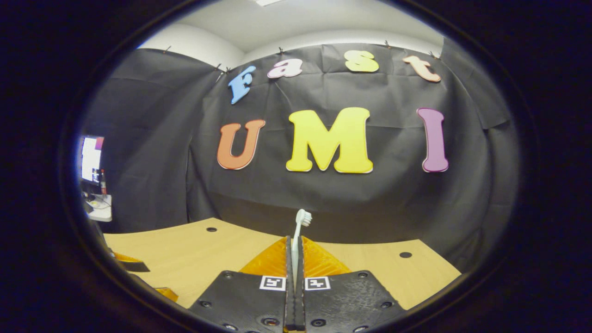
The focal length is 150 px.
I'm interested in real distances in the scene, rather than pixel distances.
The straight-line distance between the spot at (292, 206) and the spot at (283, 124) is 43.6 cm.
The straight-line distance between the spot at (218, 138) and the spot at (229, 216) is 54.4 cm.
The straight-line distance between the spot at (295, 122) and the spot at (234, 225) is 69.9 cm.
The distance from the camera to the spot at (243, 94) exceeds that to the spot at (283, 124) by 14.5 cm.
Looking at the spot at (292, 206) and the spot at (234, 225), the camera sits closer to the spot at (292, 206).
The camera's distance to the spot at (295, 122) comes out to 65.5 cm.
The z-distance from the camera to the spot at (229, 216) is 73.9 cm.
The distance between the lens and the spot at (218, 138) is 82.6 cm.
